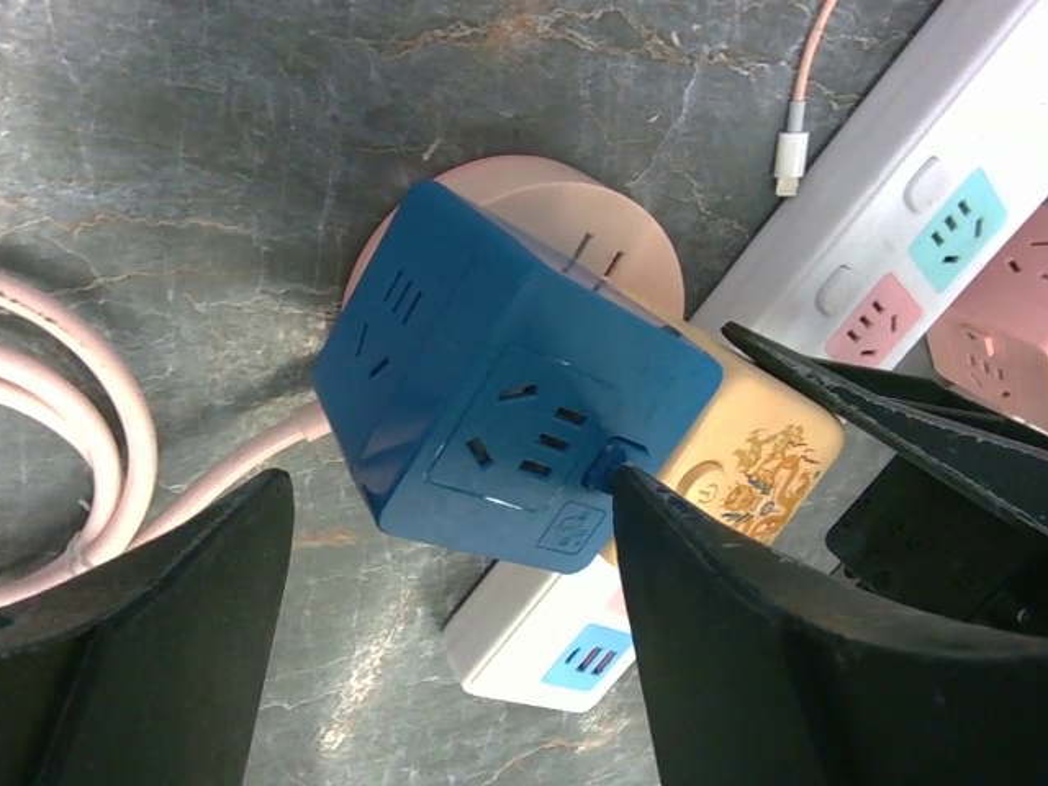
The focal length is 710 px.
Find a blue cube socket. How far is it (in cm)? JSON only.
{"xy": [501, 380], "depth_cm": 13.0}
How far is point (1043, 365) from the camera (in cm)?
26.0
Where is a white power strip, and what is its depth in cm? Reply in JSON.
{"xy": [975, 123], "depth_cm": 22.1}
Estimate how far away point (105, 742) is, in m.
0.068
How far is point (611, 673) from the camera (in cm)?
30.3
